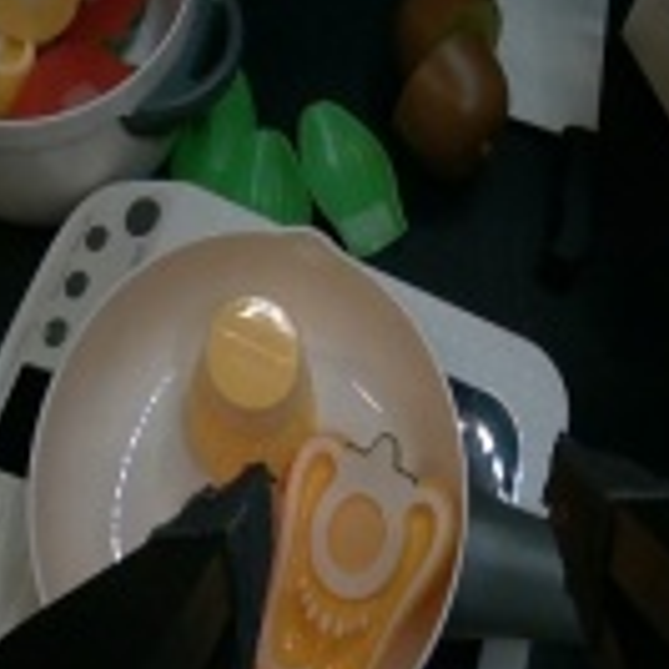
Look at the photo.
(1) In this photo, does pixel [570, 37] lie less than 15 cm from the point the shot was taken from?
Solution: No
(2) Guess how far pixel [580, 339] is from the lens. (in cm)
Solution: 30 cm
(3) How far away does the white plate at [133, 510] sit from the point where this was shot, in cm?
Solution: 22 cm
